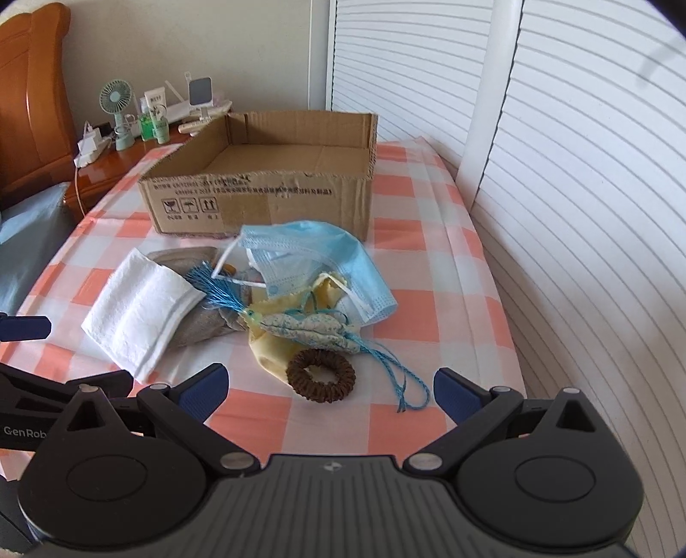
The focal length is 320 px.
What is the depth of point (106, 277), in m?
0.30
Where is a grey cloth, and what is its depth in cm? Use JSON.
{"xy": [201, 324], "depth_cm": 24.1}
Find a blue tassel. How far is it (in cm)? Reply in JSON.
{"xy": [222, 293], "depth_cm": 25.4}
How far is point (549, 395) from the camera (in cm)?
36.0
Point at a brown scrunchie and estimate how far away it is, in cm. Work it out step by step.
Position in the image: (320, 392)
Opposite edges: (287, 366), (353, 384)
Apparent span = √((353 - 287)² + (384 - 366)²) = 68 px
Actual span ≈ 4.8 cm
Distance = focal length × actual span / apparent span = 320 × 4.8 / 68 = 22.6 cm
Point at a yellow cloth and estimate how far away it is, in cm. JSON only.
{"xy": [272, 351], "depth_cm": 23.3}
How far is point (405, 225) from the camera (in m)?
0.36
